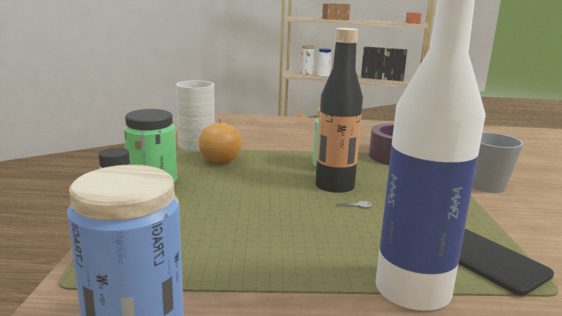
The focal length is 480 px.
| distance from the key at pixel column 359, row 204 to the phone at pixel column 502, row 264 | 20.1 centimeters. |
| dist the spot at column 401, row 127 to the jar at pixel column 126, row 242 | 24.5 centimeters. |
| the phone at pixel column 502, row 264 z-depth | 52.4 centimeters. |
| viewer distance to the jar at pixel column 126, row 242 | 34.5 centimeters. |
| the key at pixel column 359, row 204 range from camera | 66.7 centimeters. |
| viewer distance to the spot at column 485, row 303 | 47.5 centimeters. |
| est. distance the spot at column 507, row 287 to the spot at column 118, row 236 | 38.4 centimeters. |
